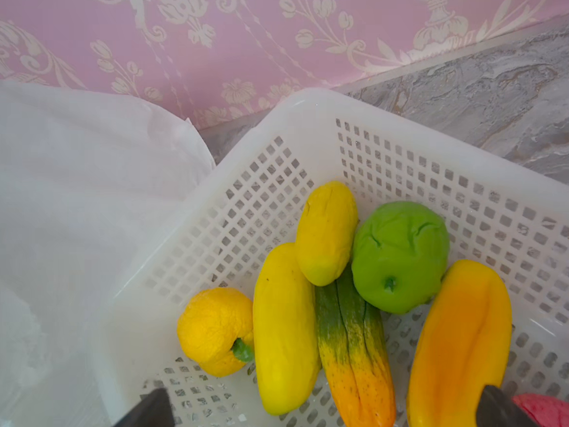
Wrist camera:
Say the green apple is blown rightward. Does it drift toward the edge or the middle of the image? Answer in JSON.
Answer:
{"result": "the edge"}
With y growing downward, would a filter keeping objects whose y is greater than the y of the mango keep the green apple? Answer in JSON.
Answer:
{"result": "no"}
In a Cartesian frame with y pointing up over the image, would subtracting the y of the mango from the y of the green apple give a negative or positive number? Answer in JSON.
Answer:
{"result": "positive"}
